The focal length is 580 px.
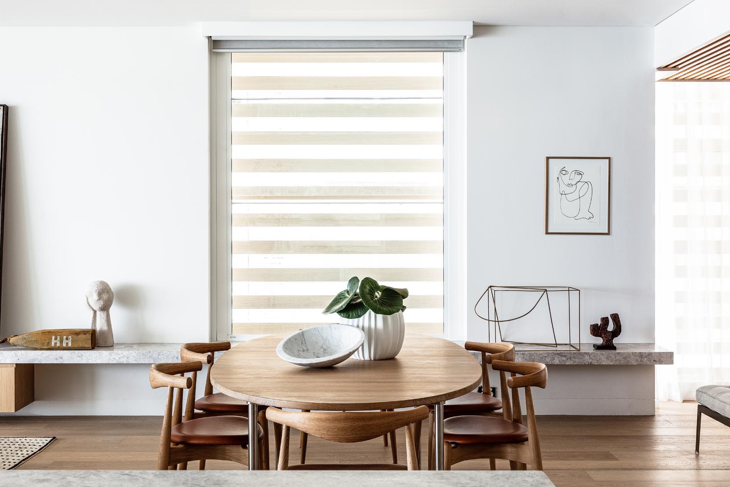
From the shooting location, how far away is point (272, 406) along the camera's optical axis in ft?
6.28

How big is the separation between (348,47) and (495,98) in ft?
3.71

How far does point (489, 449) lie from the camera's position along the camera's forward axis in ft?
7.83

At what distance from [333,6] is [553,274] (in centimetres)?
245

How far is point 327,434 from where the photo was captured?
5.72 ft

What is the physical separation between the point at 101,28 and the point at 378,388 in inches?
143

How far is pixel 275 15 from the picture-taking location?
13.2 ft

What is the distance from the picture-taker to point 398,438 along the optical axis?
384 cm

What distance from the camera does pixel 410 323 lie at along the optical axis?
4.42 m

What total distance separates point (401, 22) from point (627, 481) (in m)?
3.23

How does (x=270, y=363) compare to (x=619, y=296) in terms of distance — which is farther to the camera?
(x=619, y=296)

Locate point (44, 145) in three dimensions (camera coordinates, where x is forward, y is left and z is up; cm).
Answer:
(420, 236, 72)

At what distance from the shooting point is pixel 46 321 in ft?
13.8

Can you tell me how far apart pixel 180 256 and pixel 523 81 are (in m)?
2.83

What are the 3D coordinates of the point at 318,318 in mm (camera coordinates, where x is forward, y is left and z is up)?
(4394, 354, -567)

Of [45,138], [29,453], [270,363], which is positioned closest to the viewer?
[270,363]

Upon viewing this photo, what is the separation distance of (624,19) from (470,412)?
3085 mm

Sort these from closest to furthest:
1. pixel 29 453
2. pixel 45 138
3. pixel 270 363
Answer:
pixel 270 363, pixel 29 453, pixel 45 138

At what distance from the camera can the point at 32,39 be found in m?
4.19

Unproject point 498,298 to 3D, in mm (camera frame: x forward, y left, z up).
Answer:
(4316, -971, -398)

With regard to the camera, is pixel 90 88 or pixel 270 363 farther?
pixel 90 88

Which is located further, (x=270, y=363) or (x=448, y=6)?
(x=448, y=6)

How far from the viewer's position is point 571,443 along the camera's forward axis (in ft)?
12.3
